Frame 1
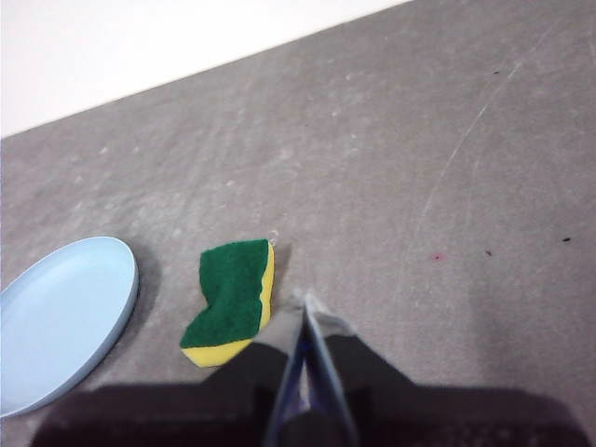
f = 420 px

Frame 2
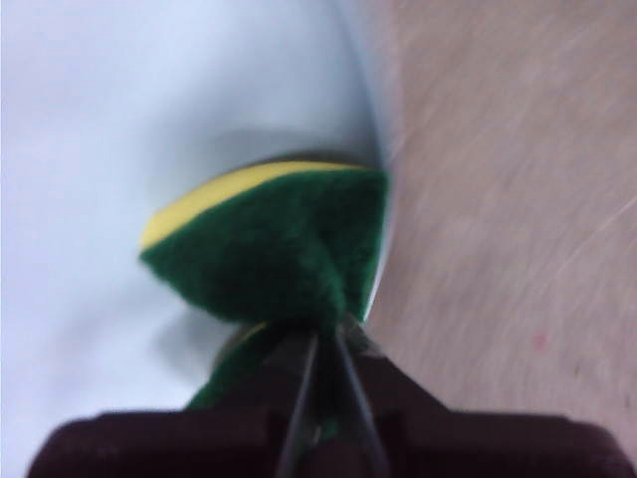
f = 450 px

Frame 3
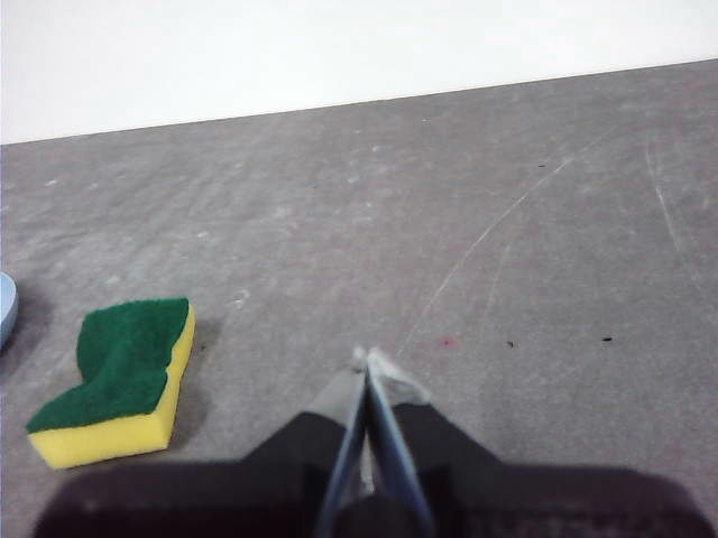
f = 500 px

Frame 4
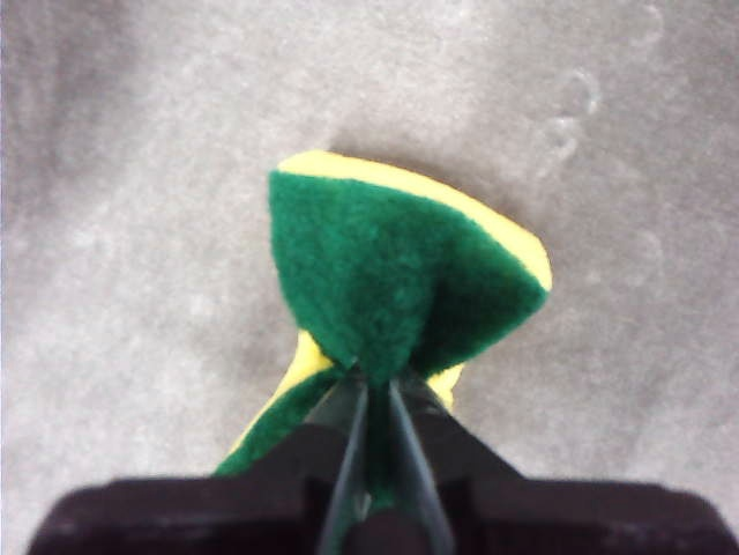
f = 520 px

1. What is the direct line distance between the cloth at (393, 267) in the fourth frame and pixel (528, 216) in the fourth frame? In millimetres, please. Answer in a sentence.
I'd say 42 mm.
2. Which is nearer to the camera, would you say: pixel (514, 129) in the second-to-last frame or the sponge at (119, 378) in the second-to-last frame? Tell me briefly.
The sponge at (119, 378) in the second-to-last frame, I think.
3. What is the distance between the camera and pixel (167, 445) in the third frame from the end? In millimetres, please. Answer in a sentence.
I'd estimate 53 mm.
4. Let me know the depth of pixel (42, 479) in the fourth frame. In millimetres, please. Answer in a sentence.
Its depth is about 159 mm.
